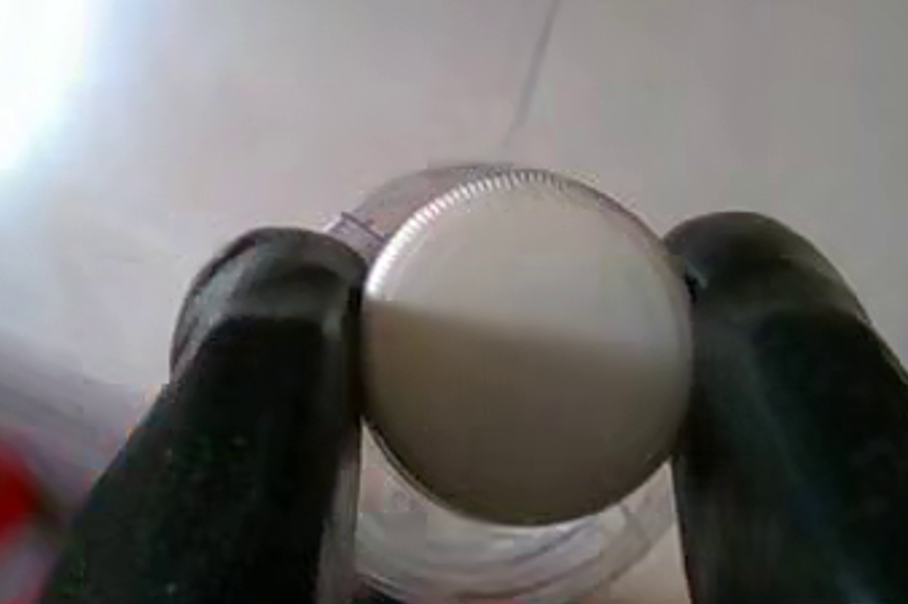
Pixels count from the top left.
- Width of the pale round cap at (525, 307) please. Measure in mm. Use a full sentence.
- The pale round cap at (525, 307) is roughly 25 millimeters across.
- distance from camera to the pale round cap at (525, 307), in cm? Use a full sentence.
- From the viewpoint of this photo, the pale round cap at (525, 307) is 8.5 centimeters away.
